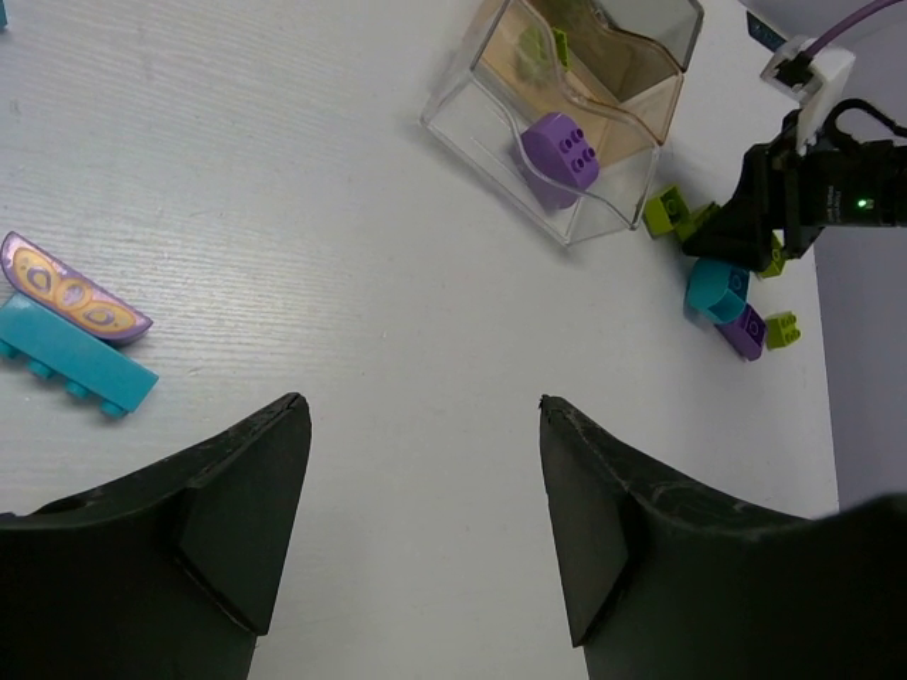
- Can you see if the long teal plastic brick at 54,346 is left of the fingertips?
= Yes.
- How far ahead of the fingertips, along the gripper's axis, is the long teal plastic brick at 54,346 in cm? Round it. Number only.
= 6
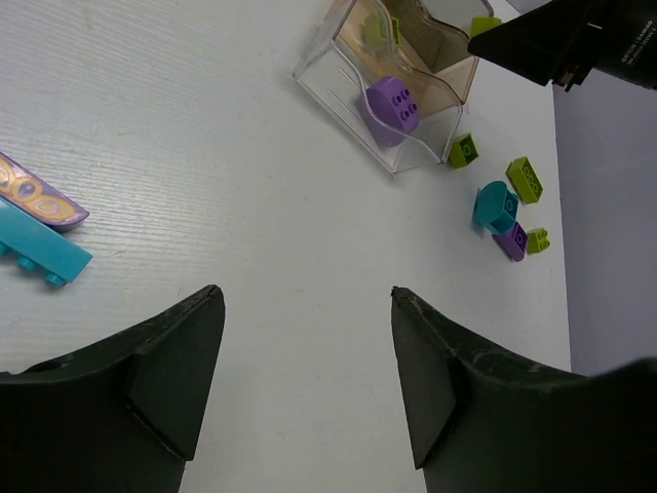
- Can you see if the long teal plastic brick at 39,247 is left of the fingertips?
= Yes.
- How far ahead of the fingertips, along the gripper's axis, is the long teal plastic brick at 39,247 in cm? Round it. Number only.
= 6
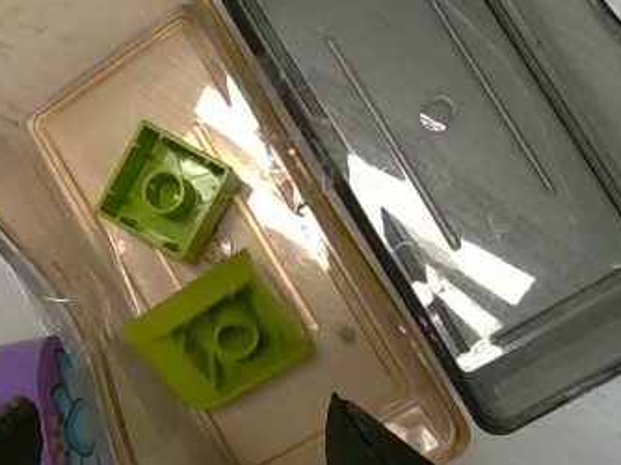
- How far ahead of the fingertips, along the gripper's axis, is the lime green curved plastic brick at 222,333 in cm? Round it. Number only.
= 6
